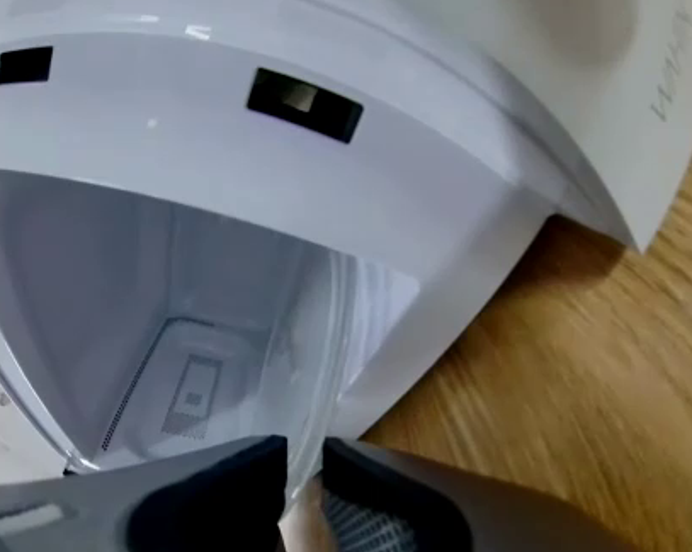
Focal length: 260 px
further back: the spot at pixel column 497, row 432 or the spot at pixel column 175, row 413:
the spot at pixel column 175, row 413
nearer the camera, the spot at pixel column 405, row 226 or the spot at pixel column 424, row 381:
the spot at pixel column 405, row 226
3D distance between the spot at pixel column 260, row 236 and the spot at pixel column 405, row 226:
11.6 inches
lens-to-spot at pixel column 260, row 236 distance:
13.1 inches
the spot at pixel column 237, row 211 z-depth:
2.4 inches
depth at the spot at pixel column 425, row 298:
3.3 inches
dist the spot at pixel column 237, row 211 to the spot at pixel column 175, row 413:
12.7 inches
